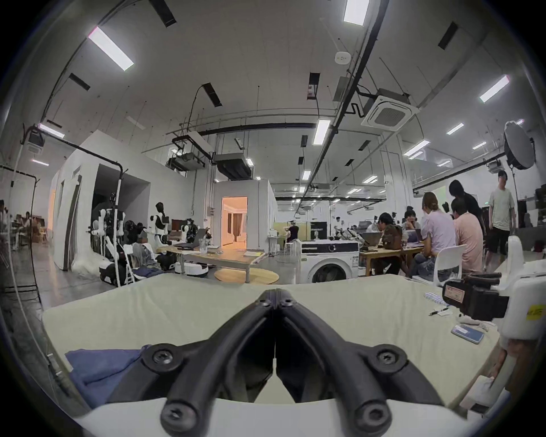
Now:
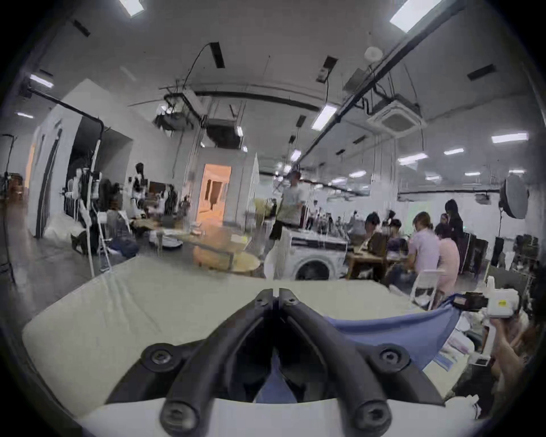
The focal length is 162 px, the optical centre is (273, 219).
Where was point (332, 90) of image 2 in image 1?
[323, 104]
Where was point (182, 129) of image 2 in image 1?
[195, 169]
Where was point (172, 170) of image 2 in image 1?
[192, 208]
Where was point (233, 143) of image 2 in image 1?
[245, 174]
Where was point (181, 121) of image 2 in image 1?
[192, 161]
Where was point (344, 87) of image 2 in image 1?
[333, 98]
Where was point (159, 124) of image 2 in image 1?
[173, 166]
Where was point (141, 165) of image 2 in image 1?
[160, 204]
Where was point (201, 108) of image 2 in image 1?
[209, 146]
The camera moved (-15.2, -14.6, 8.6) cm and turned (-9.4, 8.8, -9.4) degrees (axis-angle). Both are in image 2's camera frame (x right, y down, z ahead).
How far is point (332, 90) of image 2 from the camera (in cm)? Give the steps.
Same point in image 1: (323, 104)
Lens distortion: too large to triangulate
Depth ≈ 399.2 cm
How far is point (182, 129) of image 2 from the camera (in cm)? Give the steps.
Same point in image 1: (195, 169)
Lens distortion: too large to triangulate
Depth ≈ 477.9 cm
